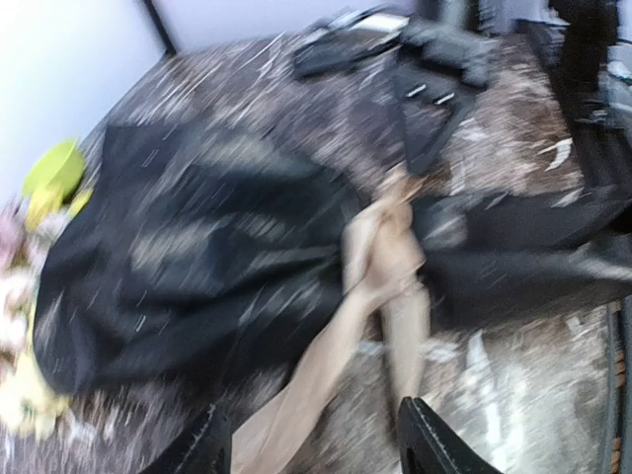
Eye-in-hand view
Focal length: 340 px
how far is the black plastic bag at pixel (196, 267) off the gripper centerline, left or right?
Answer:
6.3 centimetres to the left
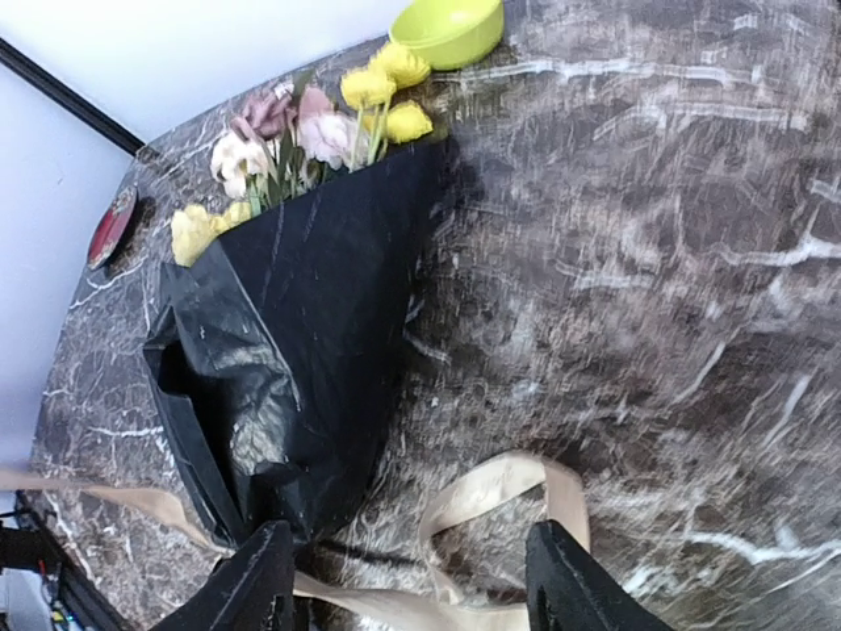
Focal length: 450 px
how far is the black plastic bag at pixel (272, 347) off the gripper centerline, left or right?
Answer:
6.5 centimetres to the left
